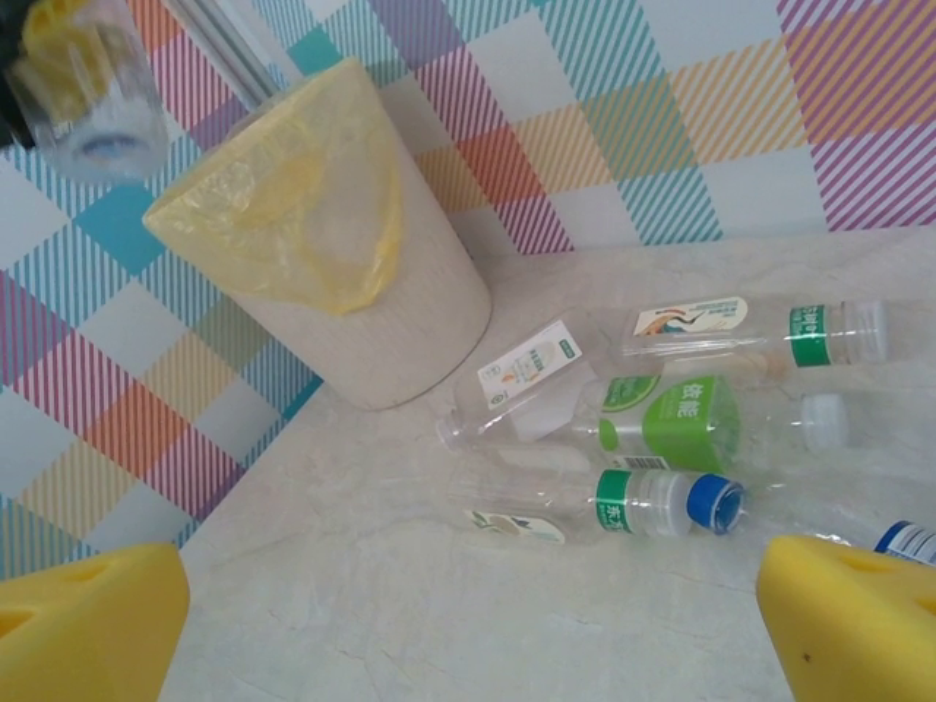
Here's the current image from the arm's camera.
(1) If the white-capped bottle at (534, 503) and the white cap at (824, 413) were swept leftward together in the camera's view, which of the white-capped bottle at (534, 503) or the white cap at (824, 413) would be at the back, liable to be bumped from behind?
Solution: the white cap
(2) From the camera's view, which way, right or left, would the gripper need to slide to meet the white cap at (824, 413)?
Solution: right
